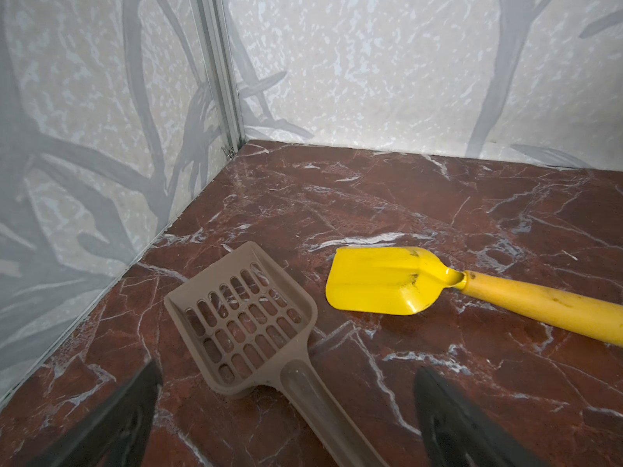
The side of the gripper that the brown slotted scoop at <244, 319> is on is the left.
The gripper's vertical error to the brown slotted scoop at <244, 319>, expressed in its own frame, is 7cm down.
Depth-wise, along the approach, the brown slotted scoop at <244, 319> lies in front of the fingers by 10cm.
